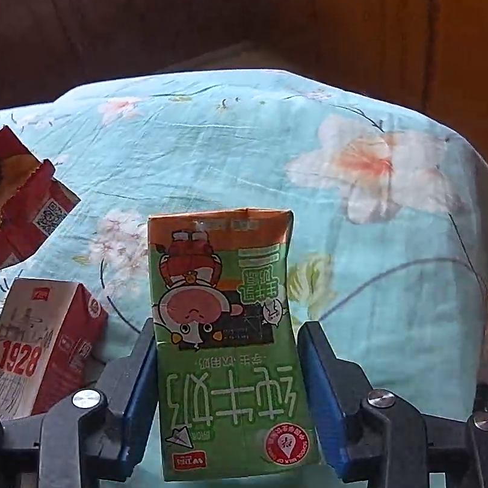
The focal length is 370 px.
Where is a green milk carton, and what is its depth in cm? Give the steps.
Pixel: (228, 344)
Endpoints: (157, 349), (293, 339)
Size in pixels = sqrt((293 - 157)**2 + (349 - 339)**2) = 136 px
True size ~ 3.9 cm
Depth = focal length * true size / size in pixels = 370 * 3.9 / 136 = 10.6 cm
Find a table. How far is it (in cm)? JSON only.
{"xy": [373, 242], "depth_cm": 16.8}
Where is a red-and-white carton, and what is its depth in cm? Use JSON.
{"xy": [36, 350], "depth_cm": 13.9}
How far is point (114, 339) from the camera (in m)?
0.164
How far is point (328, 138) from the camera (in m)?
0.225
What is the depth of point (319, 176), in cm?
20.4
